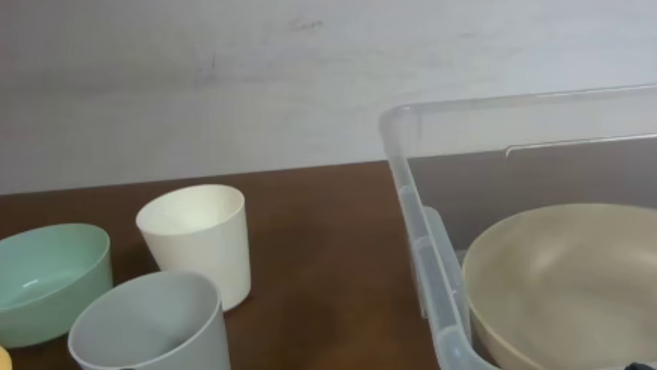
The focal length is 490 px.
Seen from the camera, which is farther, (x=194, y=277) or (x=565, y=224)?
(x=565, y=224)

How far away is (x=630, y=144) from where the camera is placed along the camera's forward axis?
0.36m

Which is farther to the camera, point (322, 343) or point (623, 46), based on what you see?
point (623, 46)

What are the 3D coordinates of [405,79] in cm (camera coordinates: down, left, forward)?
(-12.3, -9.1, 57.8)

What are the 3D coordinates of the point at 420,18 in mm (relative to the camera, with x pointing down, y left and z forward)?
(-184, -103, 549)

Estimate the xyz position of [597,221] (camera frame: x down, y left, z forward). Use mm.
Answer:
(27, -201, 344)

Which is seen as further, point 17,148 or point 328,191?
point 17,148

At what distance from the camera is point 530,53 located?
0.56 m

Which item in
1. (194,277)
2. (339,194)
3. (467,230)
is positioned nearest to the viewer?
(194,277)

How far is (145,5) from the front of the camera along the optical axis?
1.838ft

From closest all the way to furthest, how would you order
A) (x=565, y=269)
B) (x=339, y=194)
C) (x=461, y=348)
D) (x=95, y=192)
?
(x=461, y=348) < (x=565, y=269) < (x=339, y=194) < (x=95, y=192)

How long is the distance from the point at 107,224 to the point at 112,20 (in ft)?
0.72

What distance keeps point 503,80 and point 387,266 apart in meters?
0.30

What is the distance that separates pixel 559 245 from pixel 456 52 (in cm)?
29.4

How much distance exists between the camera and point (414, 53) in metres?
0.56

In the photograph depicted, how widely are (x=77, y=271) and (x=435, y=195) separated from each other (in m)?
0.32

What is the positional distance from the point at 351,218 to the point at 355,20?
22.2cm

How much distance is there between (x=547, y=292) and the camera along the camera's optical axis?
1.068 feet

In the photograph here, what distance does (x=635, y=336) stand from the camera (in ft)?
0.94

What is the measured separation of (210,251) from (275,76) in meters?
0.29

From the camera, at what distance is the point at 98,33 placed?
1.886ft

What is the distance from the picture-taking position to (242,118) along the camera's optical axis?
606mm

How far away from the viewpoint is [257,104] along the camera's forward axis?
0.60 metres
